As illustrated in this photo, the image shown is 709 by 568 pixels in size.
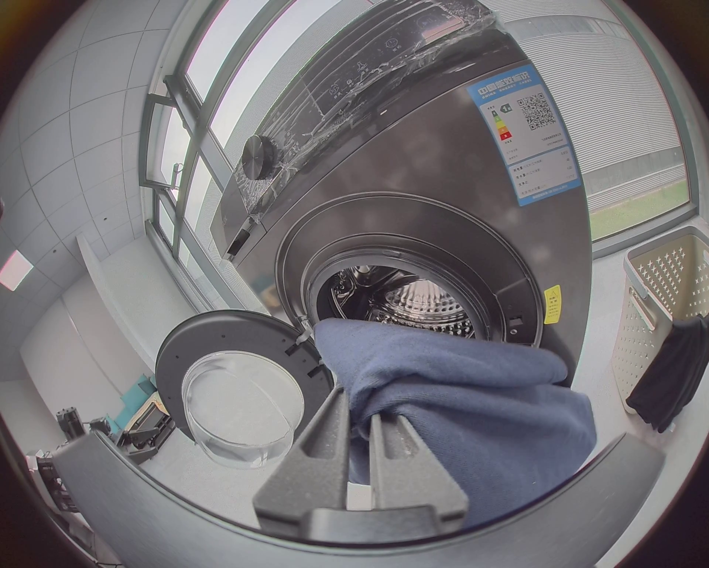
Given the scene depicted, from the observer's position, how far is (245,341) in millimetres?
353

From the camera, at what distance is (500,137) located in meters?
0.105

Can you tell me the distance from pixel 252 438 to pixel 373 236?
56.4 cm

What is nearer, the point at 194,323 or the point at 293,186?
the point at 293,186

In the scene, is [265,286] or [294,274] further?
[265,286]

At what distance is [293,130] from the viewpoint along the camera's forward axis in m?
0.169

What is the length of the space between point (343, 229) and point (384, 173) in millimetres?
88

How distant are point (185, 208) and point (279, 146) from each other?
2.719m

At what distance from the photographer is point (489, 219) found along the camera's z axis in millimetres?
148

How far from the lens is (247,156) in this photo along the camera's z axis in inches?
7.98

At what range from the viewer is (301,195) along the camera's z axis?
0.218 m

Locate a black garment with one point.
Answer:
(677, 371)

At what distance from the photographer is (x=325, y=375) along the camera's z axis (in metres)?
0.417

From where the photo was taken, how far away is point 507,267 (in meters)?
0.165

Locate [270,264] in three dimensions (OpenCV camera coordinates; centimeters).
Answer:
(-15.4, -3.4, 33.3)

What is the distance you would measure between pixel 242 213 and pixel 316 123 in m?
0.196

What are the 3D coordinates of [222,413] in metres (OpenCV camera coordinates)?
(-0.314, 0.310, 0.343)

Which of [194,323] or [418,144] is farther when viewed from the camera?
[194,323]
